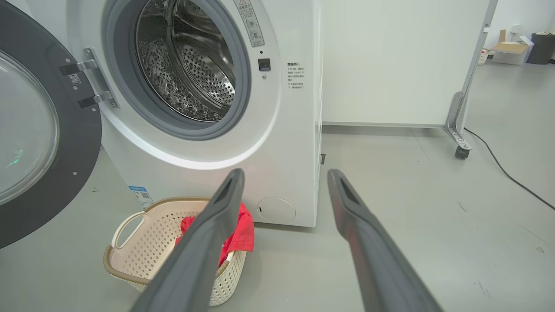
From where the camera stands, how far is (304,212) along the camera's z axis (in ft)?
1.795

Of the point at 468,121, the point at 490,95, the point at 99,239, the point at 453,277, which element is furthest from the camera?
the point at 490,95

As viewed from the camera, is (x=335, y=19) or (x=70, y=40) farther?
(x=335, y=19)

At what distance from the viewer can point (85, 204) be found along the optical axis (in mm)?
769

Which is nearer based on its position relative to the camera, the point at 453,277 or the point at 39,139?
the point at 39,139

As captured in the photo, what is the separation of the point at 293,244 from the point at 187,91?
0.638 metres

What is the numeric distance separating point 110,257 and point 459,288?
727mm

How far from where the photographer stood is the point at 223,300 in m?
0.452

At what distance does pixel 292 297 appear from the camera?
0.460 metres

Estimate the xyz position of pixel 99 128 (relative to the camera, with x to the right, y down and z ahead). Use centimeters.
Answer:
(-38.1, -8.7, 45.1)

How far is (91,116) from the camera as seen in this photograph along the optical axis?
0.434 metres

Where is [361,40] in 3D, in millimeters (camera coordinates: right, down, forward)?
(304, -463, 759)

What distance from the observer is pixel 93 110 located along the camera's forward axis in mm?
437

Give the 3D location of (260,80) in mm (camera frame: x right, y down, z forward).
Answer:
(-30, -161, 390)

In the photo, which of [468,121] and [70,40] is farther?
[468,121]

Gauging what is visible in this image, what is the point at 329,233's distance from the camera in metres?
0.587

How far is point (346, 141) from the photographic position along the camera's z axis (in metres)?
0.989

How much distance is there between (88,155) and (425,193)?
918 mm

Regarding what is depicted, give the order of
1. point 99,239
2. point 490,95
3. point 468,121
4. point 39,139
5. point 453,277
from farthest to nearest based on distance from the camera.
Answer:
point 490,95, point 468,121, point 99,239, point 453,277, point 39,139

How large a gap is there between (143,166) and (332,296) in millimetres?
553

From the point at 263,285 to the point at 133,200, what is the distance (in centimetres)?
58.0

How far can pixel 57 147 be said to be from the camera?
1.254 feet

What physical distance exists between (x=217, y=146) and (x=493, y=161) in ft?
3.282
